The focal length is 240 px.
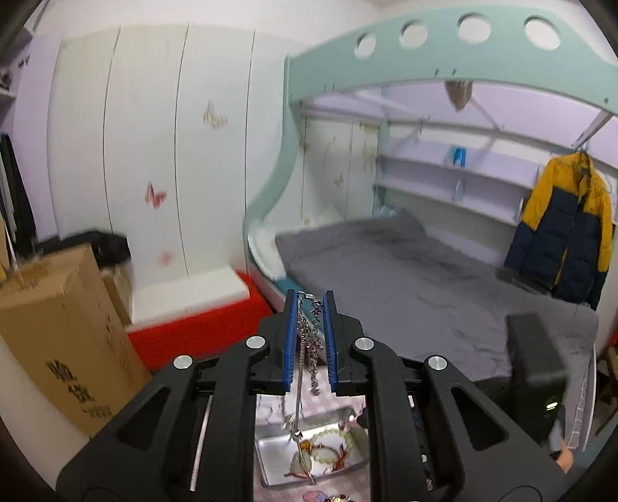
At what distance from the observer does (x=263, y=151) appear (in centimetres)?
128.5

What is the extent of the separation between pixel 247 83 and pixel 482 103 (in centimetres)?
144.0

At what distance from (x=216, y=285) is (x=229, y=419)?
125.1 cm

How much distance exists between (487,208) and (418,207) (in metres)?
0.575

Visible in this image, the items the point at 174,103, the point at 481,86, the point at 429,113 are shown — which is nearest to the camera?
the point at 174,103

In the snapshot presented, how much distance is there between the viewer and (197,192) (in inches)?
45.05

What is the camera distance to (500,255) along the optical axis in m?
1.175

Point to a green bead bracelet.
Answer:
[340,436]

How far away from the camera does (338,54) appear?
2.704 feet

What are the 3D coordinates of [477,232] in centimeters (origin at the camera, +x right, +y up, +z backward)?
(110.2, 3.6, -130.6)

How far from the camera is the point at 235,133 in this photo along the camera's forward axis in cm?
115.1

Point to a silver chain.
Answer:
[307, 340]

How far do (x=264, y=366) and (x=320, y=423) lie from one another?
0.300m

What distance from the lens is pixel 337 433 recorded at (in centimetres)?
27.2

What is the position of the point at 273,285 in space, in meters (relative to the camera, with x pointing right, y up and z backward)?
(-0.190, -0.243, -1.191)

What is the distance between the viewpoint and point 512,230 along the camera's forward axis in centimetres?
108.3

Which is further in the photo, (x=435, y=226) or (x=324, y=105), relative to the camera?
(x=435, y=226)

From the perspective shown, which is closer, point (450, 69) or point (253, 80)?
point (450, 69)

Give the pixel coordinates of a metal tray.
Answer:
(270, 463)

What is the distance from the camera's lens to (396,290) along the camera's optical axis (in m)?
0.976
